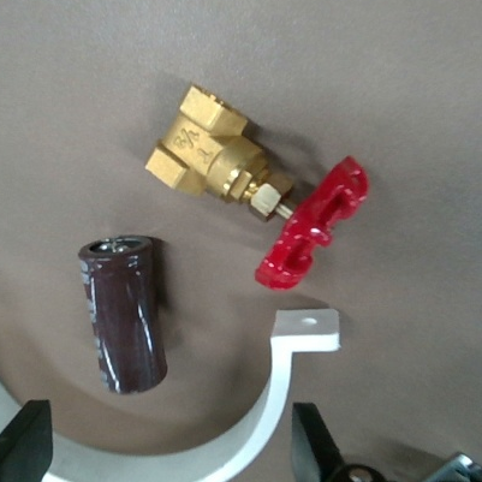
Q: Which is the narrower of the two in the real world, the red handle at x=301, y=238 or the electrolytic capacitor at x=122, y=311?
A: red handle
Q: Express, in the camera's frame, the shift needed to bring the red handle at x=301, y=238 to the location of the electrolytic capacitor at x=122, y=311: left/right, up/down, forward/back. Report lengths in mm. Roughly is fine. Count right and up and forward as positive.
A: -62, -28, +42
